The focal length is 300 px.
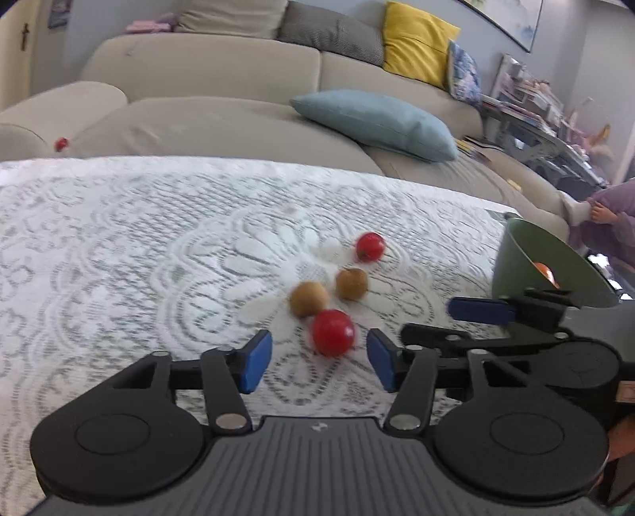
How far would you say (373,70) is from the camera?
1.094m

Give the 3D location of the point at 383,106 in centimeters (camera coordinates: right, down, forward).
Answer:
(16.8, -41.4, 68.4)

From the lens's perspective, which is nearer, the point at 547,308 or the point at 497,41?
the point at 547,308

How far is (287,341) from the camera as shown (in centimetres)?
19.7

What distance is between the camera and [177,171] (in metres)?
0.365

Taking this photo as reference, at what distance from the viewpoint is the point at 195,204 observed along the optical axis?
0.307 metres

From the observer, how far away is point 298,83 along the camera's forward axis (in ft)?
3.344

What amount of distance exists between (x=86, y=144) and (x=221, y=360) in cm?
60.8

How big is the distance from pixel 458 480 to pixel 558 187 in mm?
2588

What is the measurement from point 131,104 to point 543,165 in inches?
91.30

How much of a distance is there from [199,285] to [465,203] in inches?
21.41

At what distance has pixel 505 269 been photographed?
248 mm

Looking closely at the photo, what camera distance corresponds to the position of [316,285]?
0.214 meters

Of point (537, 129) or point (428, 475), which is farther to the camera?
point (537, 129)

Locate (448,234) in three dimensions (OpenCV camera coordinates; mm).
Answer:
(189, -44, 404)

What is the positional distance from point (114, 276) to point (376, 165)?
60.3 cm

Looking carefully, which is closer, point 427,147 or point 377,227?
point 377,227

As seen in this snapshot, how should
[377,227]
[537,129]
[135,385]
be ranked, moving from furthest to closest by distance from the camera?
[537,129]
[377,227]
[135,385]

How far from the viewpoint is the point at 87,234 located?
0.223m

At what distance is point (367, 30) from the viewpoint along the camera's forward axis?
1.036 metres

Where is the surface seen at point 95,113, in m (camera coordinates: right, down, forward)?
(-0.638, -0.432, 0.577)

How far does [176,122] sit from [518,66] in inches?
79.03

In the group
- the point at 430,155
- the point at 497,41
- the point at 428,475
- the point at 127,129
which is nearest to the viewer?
the point at 428,475
